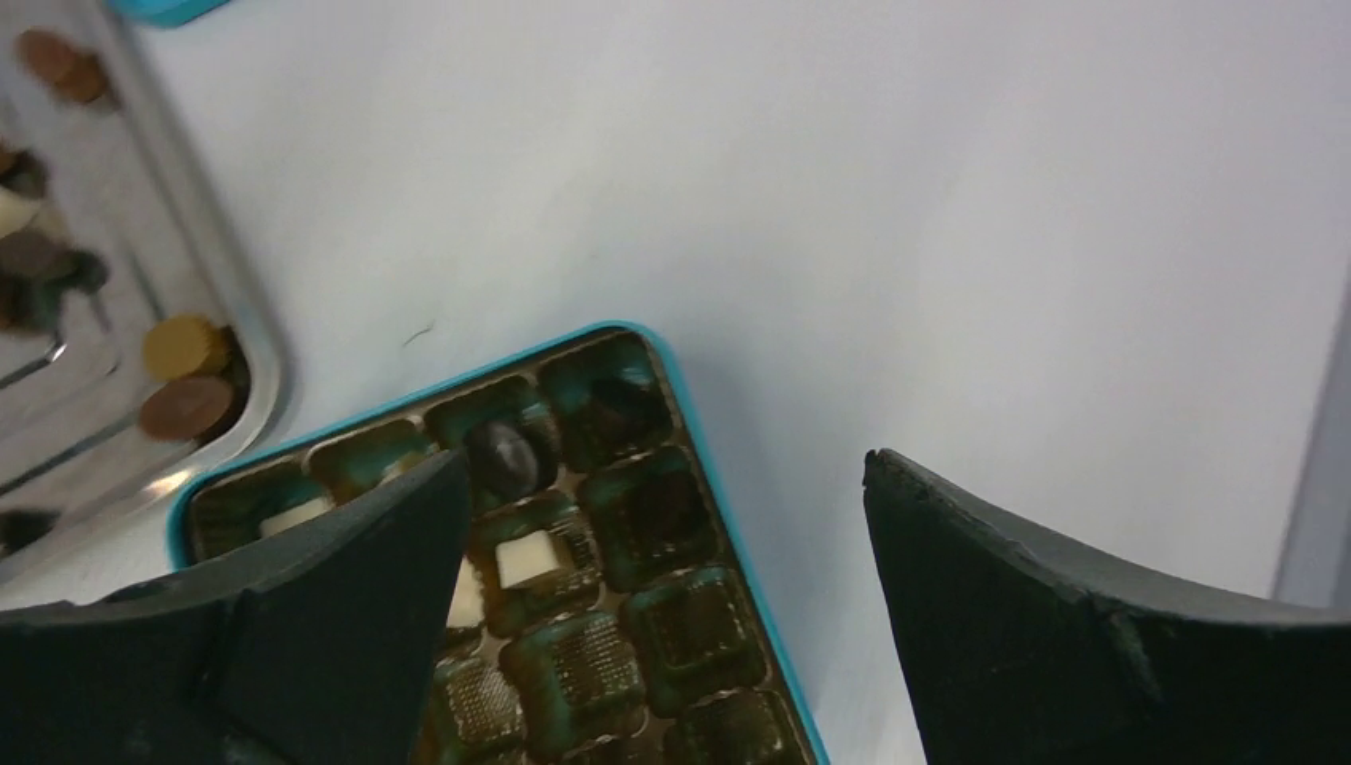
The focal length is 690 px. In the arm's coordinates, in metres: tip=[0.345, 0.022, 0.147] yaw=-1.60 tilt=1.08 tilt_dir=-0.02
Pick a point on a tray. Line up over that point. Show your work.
Tray: pixel (617, 665)
Going straight down, the gripper lands at: (674, 485)
Offset right in the picture ~ -0.021 m
Offset up in the picture ~ -0.067 m
Picture right, in the arm's axes = (cos(yaw), sin(yaw)) = (cos(-1.60), sin(-1.60)) = (-0.029, -1.000)
Picture up, in the arm's axes = (-sin(yaw), cos(yaw)) = (1.000, -0.029)
Move = offset right * picture right + offset up * picture up = -0.021 * (-0.029, -1.000) + (-0.067) * (1.000, -0.029) = (-0.066, 0.023) m
Target = tip + move = (0.345, 0.022) + (-0.066, 0.023) = (0.279, 0.045) m
Length of the move = sqrt((-0.066)**2 + 0.023**2) = 0.070 m
Lined up already (within 0.02 m)? 0.070 >= 0.02, so no
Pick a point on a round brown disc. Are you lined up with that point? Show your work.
Round brown disc: pixel (190, 407)
Going straight down, the gripper lands at: (674, 485)
Offset right in the picture ~ -0.198 m
Offset up in the picture ~ 0.032 m
Picture right, in the arm's axes = (cos(yaw), sin(yaw)) = (cos(-1.60), sin(-1.60)) = (-0.029, -1.000)
Picture up, in the arm's axes = (-sin(yaw), cos(yaw)) = (1.000, -0.029)
Move = offset right * picture right + offset up * picture up = -0.198 * (-0.029, -1.000) + 0.032 * (1.000, -0.029) = (0.038, 0.197) m
Target = tip + move = (0.345, 0.022) + (0.038, 0.197) = (0.383, 0.219) m
Length of the move = sqrt(0.038**2 + 0.197**2) = 0.201 m
Lined up (within 0.02 m)? 0.201 >= 0.02, so no
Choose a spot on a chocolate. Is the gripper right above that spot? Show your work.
Chocolate: pixel (504, 458)
Going straight down, the gripper lands at: (674, 485)
Offset right in the picture ~ -0.063 m
Offset up in the picture ~ 0.010 m
Picture right, in the arm's axes = (cos(yaw), sin(yaw)) = (cos(-1.60), sin(-1.60)) = (-0.029, -1.000)
Picture up, in the arm's axes = (-sin(yaw), cos(yaw)) = (1.000, -0.029)
Move = offset right * picture right + offset up * picture up = -0.063 * (-0.029, -1.000) + 0.010 * (1.000, -0.029) = (0.012, 0.063) m
Target = tip + move = (0.345, 0.022) + (0.012, 0.063) = (0.357, 0.085) m
Length of the move = sqrt(0.012**2 + 0.063**2) = 0.064 m
Lined up (within 0.02 m)? 0.064 >= 0.02, so no
